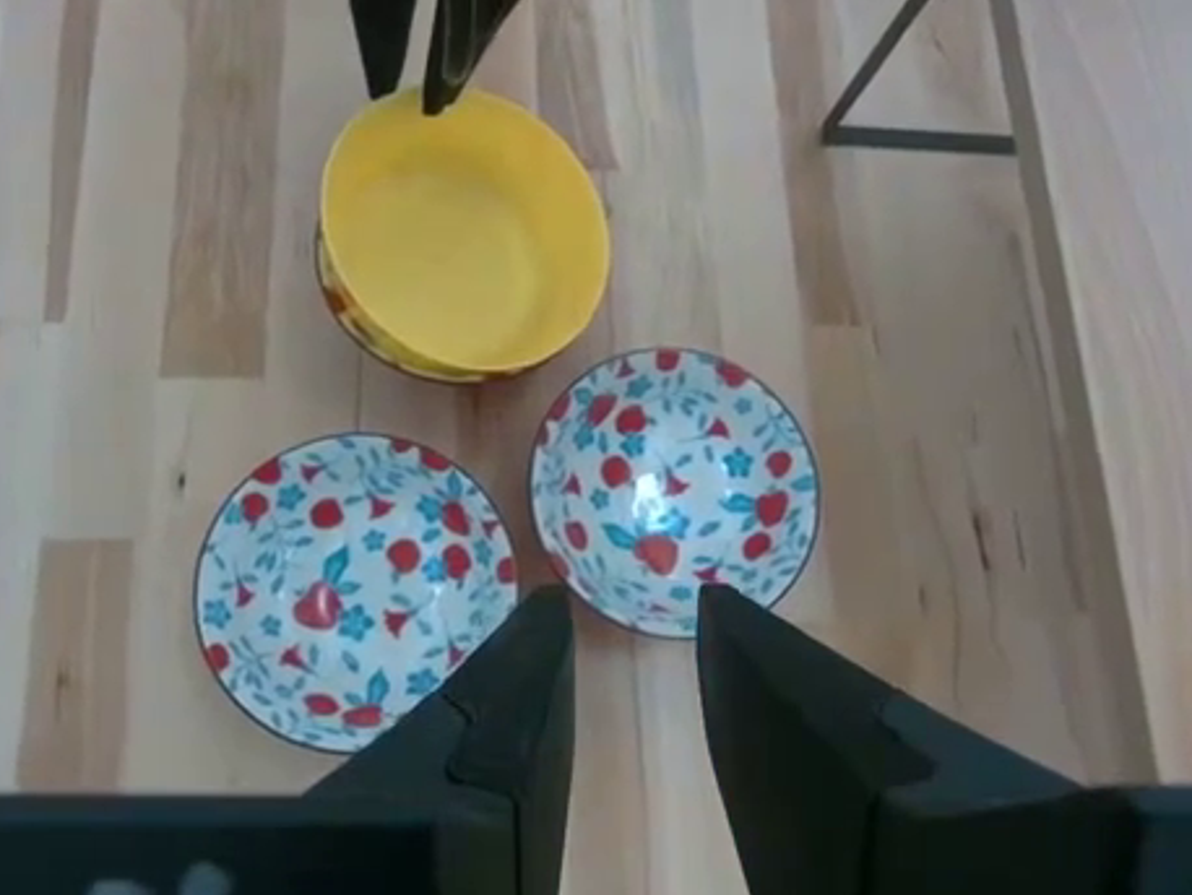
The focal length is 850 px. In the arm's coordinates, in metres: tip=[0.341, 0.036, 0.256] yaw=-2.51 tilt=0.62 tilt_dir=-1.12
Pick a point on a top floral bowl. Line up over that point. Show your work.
Top floral bowl: pixel (670, 467)
Going straight down, the gripper lands at: (503, 667)
Offset right in the image ≈ 0.075 m
Offset up in the image ≈ 0.090 m
Image right, in the arm's axes = (cos(yaw), sin(yaw)) = (cos(-2.51), sin(-2.51)) = (-0.807, -0.590)
Image up, in the arm's axes = (-sin(yaw), cos(yaw)) = (0.590, -0.807)
Move = offset right × image right + offset up × image up = 0.075 × (-0.807, -0.590) + 0.090 × (0.590, -0.807) = (-0.007, -0.117) m
Goal = tip + move = (0.341, 0.036) + (-0.007, -0.117) = (0.334, -0.081) m
Length of the move = √((-0.007)² + (-0.117)²) = 0.117 m
Lined up already (within 0.02 m)? 0.117 ≥ 0.02, so no
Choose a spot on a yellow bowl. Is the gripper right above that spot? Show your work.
Yellow bowl: pixel (461, 212)
Going straight down, the gripper lands at: (503, 667)
Offset right in the image ≈ -0.024 m
Offset up in the image ≈ 0.192 m
Image right, in the arm's axes = (cos(yaw), sin(yaw)) = (cos(-2.51), sin(-2.51)) = (-0.807, -0.590)
Image up, in the arm's axes = (-sin(yaw), cos(yaw)) = (0.590, -0.807)
Move = offset right × image right + offset up × image up = -0.024 × (-0.807, -0.590) + 0.192 × (0.590, -0.807) = (0.133, -0.141) m
Goal = tip + move = (0.341, 0.036) + (0.133, -0.141) = (0.474, -0.105) m
Length of the move = √(0.133² + (-0.141)²) = 0.194 m
Lined up (within 0.02 m)? 0.194 ≥ 0.02, so no
